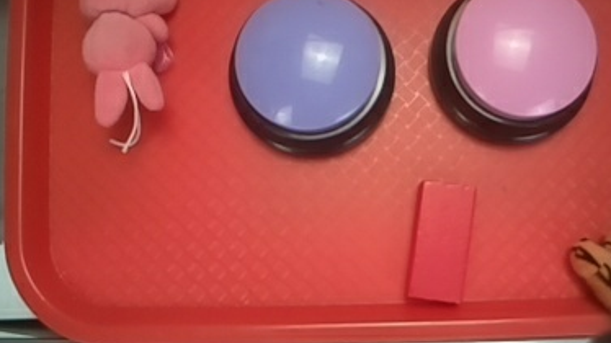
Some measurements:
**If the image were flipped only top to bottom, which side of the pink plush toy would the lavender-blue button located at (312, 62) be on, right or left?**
Right.

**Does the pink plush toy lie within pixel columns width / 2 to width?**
No.

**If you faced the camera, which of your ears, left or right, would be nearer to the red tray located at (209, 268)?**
Right.

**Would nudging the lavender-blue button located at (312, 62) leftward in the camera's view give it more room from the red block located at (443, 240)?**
Yes.

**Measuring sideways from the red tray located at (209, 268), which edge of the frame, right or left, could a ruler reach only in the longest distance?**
Right.

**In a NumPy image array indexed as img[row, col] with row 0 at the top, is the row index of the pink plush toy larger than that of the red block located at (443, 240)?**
No.

